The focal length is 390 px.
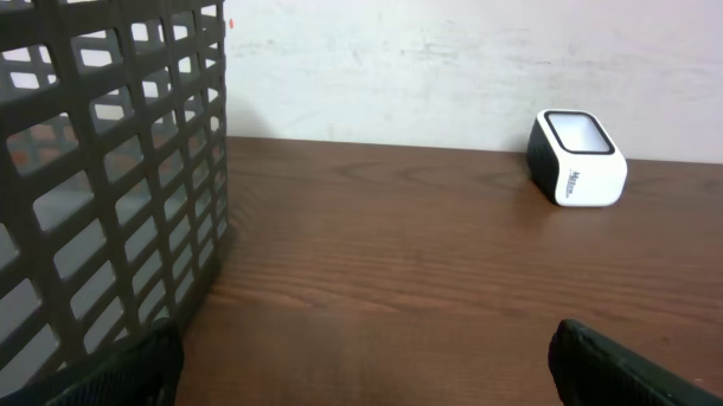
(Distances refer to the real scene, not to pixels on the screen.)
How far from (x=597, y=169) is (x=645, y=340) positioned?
219 mm

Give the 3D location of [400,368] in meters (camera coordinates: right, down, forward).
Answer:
(0.027, 0.118, 0.272)

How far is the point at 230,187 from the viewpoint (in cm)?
47.9

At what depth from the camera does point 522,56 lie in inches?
21.40

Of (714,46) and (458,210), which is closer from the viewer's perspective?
(458,210)

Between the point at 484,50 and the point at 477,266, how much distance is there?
1.091ft

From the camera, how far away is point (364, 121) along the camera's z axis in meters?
0.602

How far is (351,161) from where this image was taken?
0.553m

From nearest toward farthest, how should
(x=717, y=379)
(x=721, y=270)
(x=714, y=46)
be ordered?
1. (x=717, y=379)
2. (x=721, y=270)
3. (x=714, y=46)

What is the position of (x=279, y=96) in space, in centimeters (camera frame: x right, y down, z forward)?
(-12.5, -16.2, 58.7)

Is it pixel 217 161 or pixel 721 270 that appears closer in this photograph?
pixel 217 161

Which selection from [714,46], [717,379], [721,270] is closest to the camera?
[717,379]

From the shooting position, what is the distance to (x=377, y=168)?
0.539 m

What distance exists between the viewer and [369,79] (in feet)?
1.867

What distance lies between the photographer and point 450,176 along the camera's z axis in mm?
528

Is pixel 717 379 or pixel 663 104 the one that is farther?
pixel 663 104

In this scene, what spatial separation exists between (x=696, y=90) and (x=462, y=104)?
1.126ft

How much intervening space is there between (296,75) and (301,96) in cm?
3.2

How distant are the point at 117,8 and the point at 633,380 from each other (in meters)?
0.206

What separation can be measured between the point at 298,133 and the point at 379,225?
0.266 metres

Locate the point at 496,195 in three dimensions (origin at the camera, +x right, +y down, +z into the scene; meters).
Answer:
(0.173, -0.009, 0.492)

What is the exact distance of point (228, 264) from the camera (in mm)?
357

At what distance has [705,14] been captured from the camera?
1.667 ft
